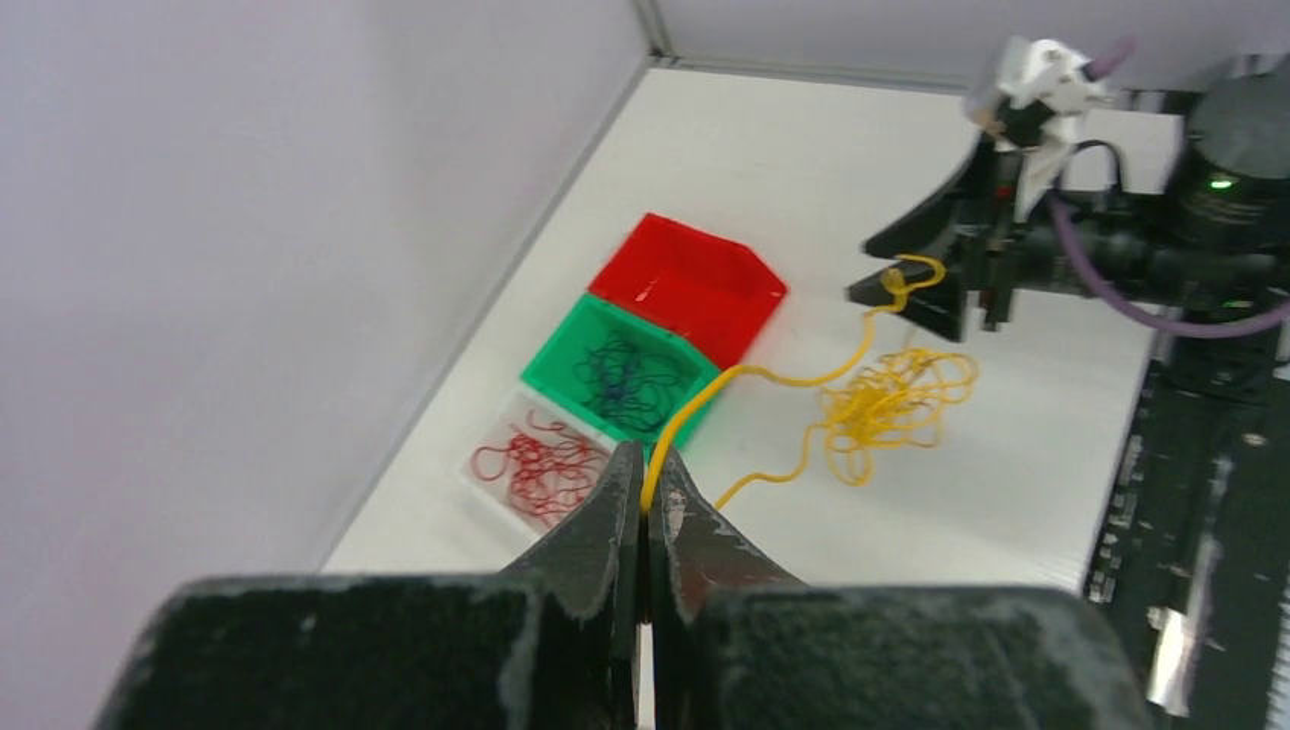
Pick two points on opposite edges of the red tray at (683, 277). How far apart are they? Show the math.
True span ≈ 18.4 cm
Opposite edges: (624, 244), (764, 325)
Span in the image = sqrt((764 - 624)^2 + (325 - 244)^2) = 162 px
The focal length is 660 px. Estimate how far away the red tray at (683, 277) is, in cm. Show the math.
Distance = focal length * true span / span in the image = 660 * 18.4 / 162 = 75.0 cm
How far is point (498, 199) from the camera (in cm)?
86.5
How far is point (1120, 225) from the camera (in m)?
0.330
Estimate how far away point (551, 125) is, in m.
0.910
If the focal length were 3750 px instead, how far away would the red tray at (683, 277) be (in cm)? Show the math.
Distance = focal length * true span / span in the image = 3750 * 18.4 / 162 = 425.9 cm
